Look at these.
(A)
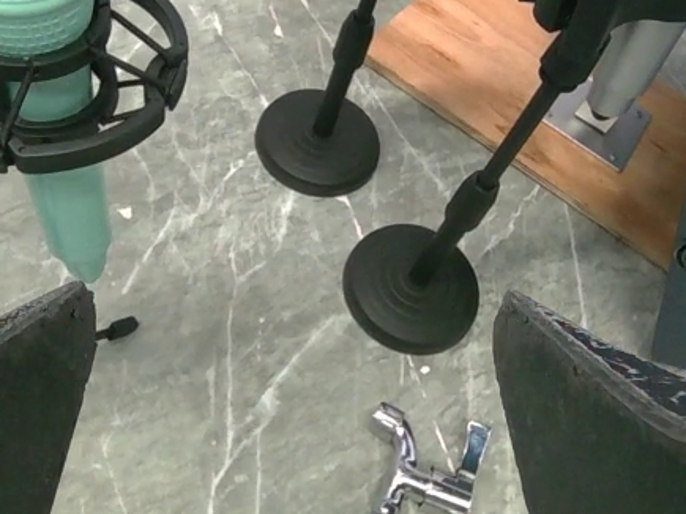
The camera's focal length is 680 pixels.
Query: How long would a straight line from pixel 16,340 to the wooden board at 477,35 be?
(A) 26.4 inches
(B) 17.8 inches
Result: A
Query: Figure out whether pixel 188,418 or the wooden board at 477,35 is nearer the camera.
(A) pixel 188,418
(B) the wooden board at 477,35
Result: A
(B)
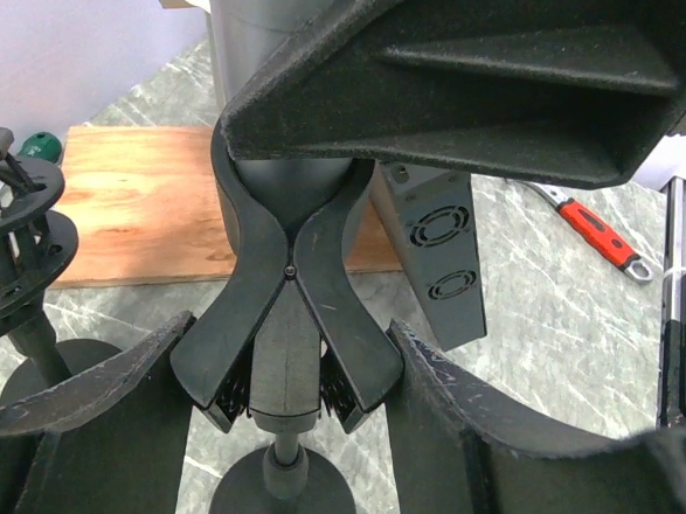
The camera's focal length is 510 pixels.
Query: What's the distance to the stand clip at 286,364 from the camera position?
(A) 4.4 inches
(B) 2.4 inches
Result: A
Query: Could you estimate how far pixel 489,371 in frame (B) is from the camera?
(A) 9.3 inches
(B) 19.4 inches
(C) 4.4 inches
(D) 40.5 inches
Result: B
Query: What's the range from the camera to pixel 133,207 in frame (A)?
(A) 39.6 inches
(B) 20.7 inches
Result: B
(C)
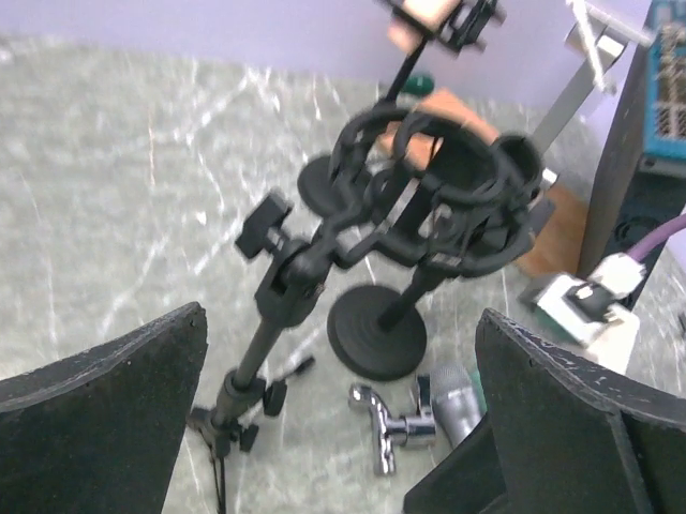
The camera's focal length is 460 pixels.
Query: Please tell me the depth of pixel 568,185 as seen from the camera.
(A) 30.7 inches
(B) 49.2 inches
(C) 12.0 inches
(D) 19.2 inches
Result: A
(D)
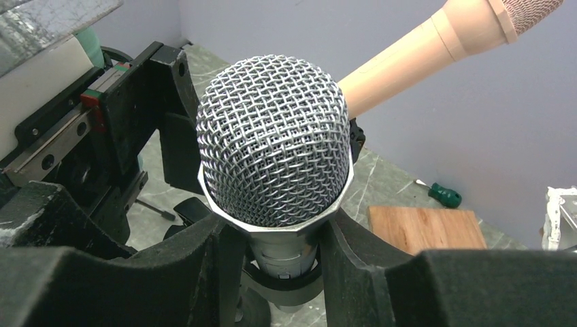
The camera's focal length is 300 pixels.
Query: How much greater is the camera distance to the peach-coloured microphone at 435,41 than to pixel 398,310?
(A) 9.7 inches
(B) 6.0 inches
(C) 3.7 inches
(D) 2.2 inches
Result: B
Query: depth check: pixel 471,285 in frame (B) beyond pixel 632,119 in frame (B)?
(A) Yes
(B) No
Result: A
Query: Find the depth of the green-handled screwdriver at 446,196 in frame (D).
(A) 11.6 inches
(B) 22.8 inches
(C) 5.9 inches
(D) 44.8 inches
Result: B
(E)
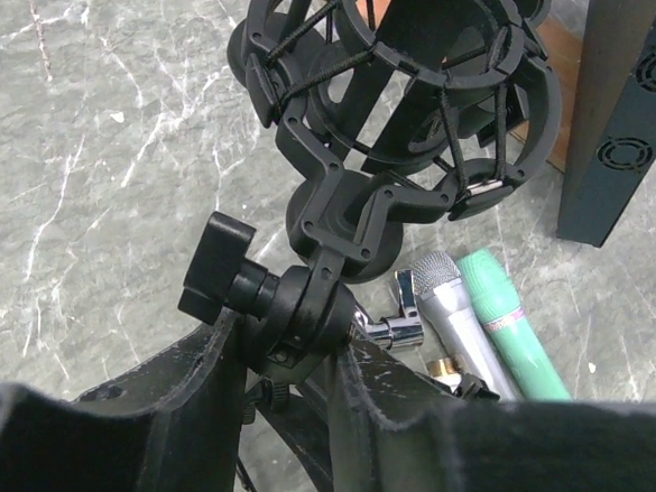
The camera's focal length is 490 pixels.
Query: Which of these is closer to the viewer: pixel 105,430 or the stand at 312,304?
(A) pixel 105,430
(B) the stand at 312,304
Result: A
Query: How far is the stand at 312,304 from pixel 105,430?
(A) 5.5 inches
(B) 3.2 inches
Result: B
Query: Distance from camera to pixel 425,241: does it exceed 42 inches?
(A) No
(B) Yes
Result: A
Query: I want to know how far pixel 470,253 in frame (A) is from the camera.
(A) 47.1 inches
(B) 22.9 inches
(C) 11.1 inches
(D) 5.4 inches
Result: B
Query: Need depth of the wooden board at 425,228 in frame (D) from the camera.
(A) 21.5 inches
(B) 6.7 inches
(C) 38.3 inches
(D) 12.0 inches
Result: A
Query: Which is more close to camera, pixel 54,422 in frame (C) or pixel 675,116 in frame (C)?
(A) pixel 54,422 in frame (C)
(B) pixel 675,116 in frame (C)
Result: A
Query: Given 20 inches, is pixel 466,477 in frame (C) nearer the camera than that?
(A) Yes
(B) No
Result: A
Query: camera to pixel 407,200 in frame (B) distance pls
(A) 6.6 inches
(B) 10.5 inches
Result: B
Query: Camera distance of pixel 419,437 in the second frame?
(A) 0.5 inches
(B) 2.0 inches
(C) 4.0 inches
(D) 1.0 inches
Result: C
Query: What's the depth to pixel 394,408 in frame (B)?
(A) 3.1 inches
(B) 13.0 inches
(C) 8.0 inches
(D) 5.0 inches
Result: D
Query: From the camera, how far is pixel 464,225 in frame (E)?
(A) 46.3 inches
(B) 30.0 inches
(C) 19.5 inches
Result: C
